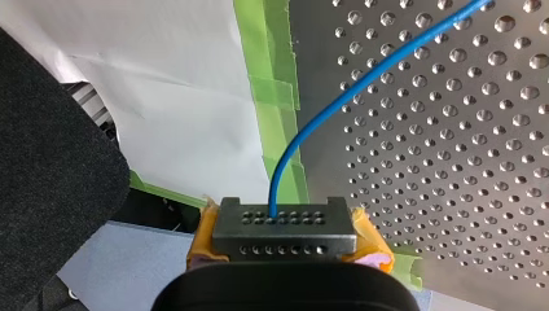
How much farther away does pixel (7, 231) sit than pixel (519, 20)? I need it in centimeters. Round it. -> 26 centimetres
Pixel (42, 25) and pixel (171, 189): which is further from the camera? -> Pixel (171, 189)
Would you say pixel (162, 55) lies more than 18 centimetres from where the camera is? -> Yes
quick check: pixel (124, 147) or pixel (500, 118) closer to cam? -> Pixel (500, 118)
In three-dimensional space, how far apart are pixel (519, 20) and pixel (124, 147)? I need it in centimeters. Round it. -> 48 centimetres
I want to know how far pixel (171, 189) is from pixel (42, 25). I need it in centimeters. Round it. -> 25 centimetres
